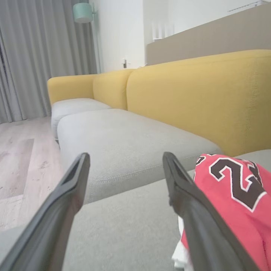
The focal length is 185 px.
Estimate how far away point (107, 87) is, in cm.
195.7
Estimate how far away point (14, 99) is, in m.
3.040
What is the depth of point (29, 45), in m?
2.919
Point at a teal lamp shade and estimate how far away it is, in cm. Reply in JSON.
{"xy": [83, 12], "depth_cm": 260.0}
